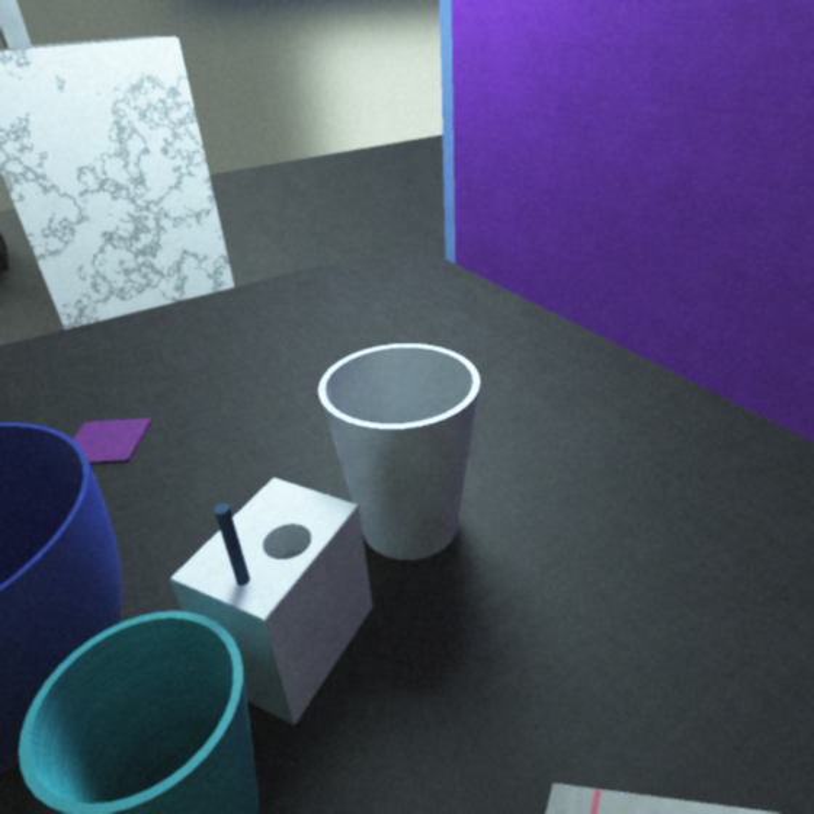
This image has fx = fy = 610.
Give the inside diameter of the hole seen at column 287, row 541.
About 22 millimetres.
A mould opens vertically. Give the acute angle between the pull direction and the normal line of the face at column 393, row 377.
About 83 deg.
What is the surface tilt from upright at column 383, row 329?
About 90 deg.
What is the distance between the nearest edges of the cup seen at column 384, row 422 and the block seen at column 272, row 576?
About 26 millimetres.
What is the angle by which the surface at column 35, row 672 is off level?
About 83 deg.
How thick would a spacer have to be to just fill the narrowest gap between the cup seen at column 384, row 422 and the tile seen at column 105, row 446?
About 189 millimetres.
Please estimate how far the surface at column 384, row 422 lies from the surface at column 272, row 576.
About 142 millimetres.
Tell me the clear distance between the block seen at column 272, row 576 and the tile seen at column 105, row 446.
About 183 millimetres.
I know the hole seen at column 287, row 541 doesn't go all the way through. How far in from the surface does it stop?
About 18 millimetres.
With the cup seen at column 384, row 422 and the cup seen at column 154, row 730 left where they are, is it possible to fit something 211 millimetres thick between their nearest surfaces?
No.
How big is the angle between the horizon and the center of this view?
About 33 deg.
